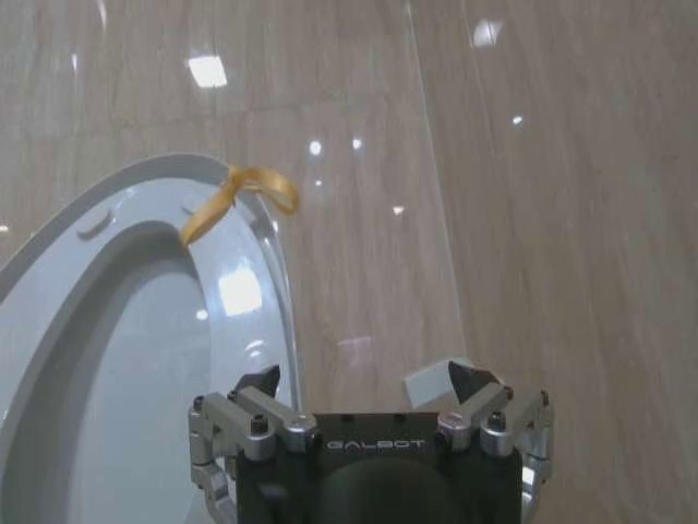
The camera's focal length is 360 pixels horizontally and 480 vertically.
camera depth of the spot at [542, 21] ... 386 millimeters.
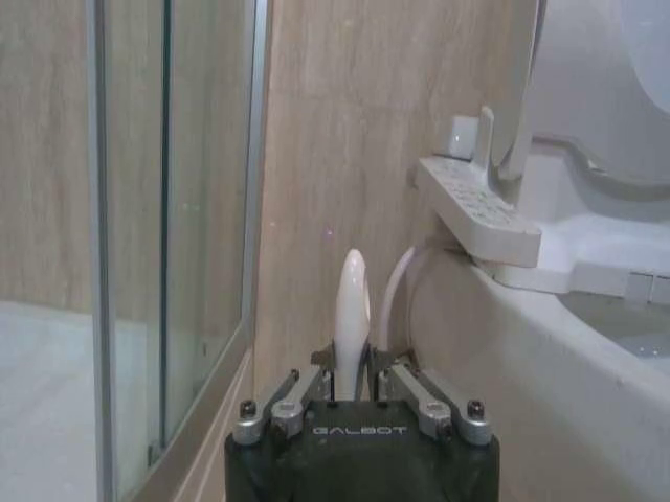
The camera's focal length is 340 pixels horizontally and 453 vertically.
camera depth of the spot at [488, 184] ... 474 millimeters.
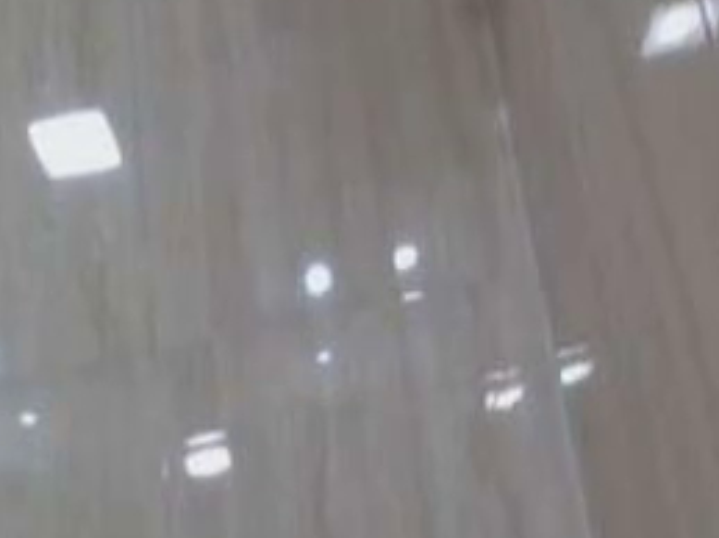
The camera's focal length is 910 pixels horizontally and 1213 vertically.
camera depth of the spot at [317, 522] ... 1022 millimeters.
